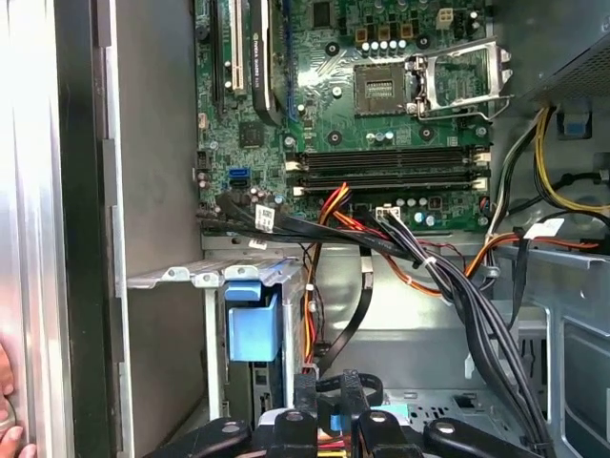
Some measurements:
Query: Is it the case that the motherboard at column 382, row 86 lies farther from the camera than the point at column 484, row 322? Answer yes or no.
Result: yes
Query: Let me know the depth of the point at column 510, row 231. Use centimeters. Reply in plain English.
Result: The scene depth at the point at column 510, row 231 is 31.0 centimetres.
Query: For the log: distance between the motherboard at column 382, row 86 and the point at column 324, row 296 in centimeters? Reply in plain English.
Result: Measured in 3D, the distance from the motherboard at column 382, row 86 to the point at column 324, row 296 is 18.5 centimetres.
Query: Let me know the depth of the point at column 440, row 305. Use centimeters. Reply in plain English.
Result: Judging by eye, the point at column 440, row 305 is 32.7 centimetres from the camera.
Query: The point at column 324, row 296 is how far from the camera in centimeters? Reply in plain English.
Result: The image puts the point at column 324, row 296 at a depth of 33.6 centimetres.
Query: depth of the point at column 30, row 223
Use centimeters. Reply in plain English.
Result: The point at column 30, row 223 has a depth from the camera of 36.9 centimetres.
